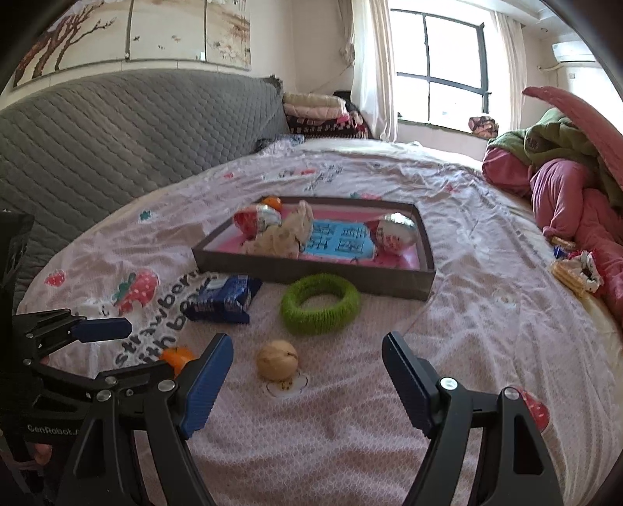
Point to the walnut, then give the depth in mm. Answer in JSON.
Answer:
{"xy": [277, 359], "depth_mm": 169}

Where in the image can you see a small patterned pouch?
(576, 272)

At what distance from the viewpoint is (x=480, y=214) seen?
0.43 metres

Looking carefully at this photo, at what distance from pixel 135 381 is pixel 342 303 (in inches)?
6.69

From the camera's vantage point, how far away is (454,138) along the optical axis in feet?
6.95

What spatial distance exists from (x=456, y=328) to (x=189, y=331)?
0.27m

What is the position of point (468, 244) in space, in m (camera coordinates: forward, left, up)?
(0.318, -0.253, 0.045)

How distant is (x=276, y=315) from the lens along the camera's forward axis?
0.744 feet

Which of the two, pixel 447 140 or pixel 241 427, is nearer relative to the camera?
pixel 241 427

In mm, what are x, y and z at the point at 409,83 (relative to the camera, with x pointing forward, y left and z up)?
(2330, -1399, 2637)

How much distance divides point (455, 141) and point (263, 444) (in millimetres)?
3146

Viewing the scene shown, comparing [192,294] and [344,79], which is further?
[344,79]

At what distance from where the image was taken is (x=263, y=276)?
0.28 metres

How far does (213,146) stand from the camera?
99.1cm

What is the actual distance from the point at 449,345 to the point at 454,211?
0.38m

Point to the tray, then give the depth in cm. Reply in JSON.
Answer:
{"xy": [389, 283], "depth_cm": 23.8}

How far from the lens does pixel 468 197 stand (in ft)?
1.68

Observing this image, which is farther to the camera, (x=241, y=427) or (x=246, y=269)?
(x=246, y=269)

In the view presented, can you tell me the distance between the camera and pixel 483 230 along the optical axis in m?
0.38

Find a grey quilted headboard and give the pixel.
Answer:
[97, 129]

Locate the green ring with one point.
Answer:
[319, 304]

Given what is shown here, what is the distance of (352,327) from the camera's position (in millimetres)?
209
